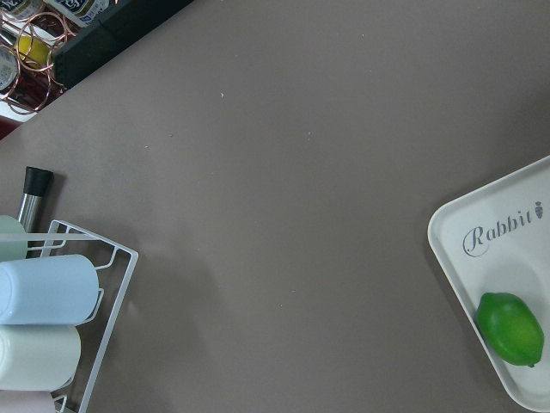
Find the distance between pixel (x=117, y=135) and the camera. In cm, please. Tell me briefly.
The depth of pixel (x=117, y=135) is 53 centimetres.

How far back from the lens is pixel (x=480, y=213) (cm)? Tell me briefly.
Measured from the camera, pixel (x=480, y=213) is 41 centimetres away.

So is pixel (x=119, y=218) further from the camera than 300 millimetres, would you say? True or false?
True

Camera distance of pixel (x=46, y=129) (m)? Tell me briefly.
The distance from the camera to pixel (x=46, y=129) is 0.55 metres.

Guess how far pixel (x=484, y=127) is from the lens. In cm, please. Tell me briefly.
The range from the camera to pixel (x=484, y=127) is 42 centimetres.

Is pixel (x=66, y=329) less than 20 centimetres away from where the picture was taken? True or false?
False

